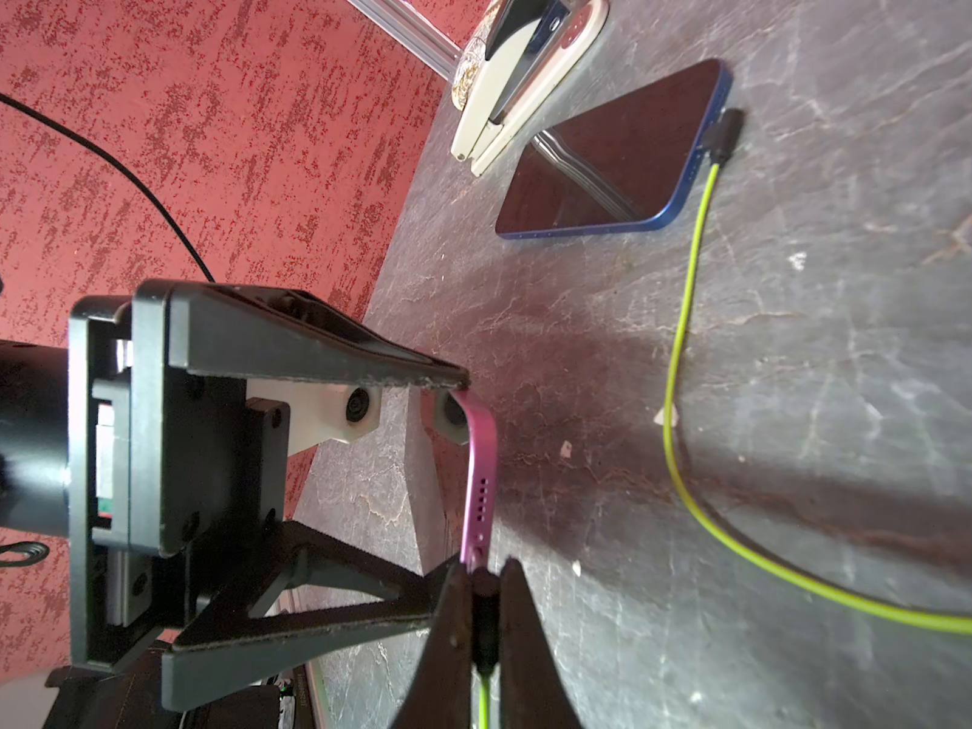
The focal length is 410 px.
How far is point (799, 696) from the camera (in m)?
0.095
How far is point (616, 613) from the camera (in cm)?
13.7
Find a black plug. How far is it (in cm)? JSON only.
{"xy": [722, 135], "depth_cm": 15.8}
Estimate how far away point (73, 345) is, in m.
0.107
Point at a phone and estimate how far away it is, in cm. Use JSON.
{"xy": [608, 171], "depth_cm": 20.6}
